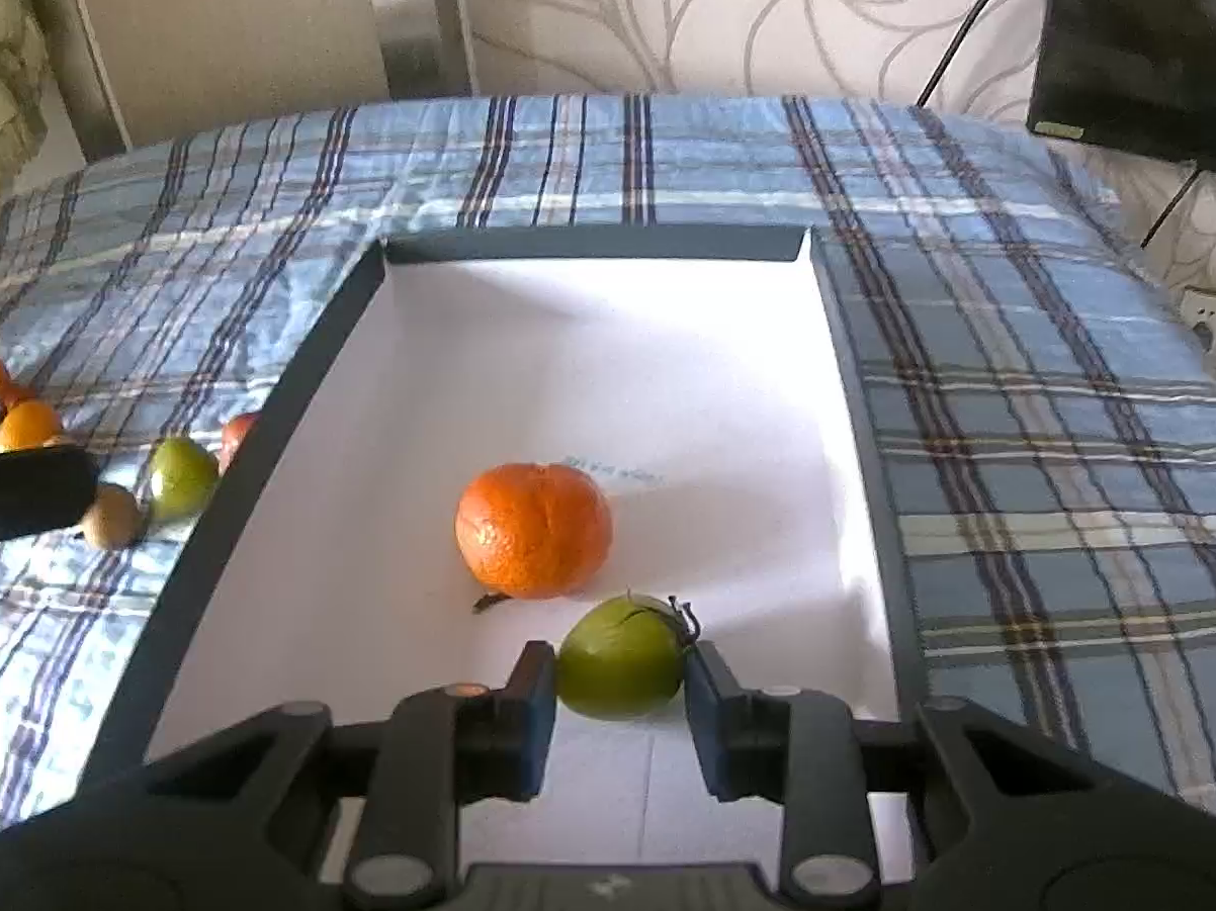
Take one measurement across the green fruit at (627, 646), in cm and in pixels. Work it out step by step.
Actual span ≈ 2.5 cm
Edge pixels: (619, 719), (634, 594)
Span in the image = √((634 − 619)² + (719 − 594)²) = 126 px
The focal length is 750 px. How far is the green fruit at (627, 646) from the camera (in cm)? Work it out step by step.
Distance = focal length × actual span ÷ span in the image = 750 × 2.5 ÷ 126 = 14.9 cm
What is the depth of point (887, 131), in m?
0.407
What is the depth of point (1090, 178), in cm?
42.5
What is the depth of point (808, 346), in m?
0.265
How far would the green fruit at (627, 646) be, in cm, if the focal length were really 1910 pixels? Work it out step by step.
Distance = focal length × actual span ÷ span in the image = 1910 × 2.5 ÷ 126 = 37.9 cm
